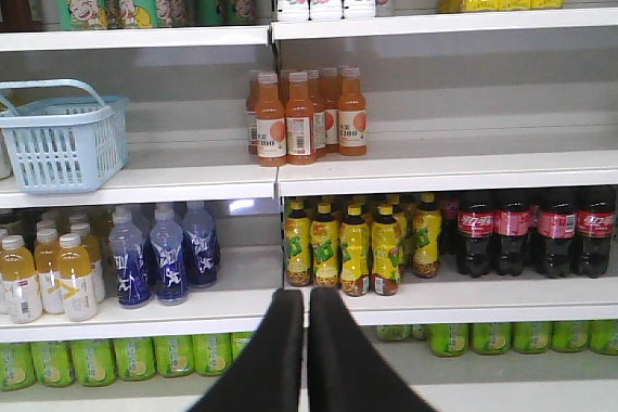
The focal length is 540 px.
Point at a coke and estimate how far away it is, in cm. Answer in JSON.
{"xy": [474, 220], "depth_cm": 121.9}
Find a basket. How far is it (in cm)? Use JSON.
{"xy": [67, 145], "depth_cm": 98.4}
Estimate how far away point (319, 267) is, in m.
1.21
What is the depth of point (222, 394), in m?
0.08
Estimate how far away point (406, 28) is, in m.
0.95
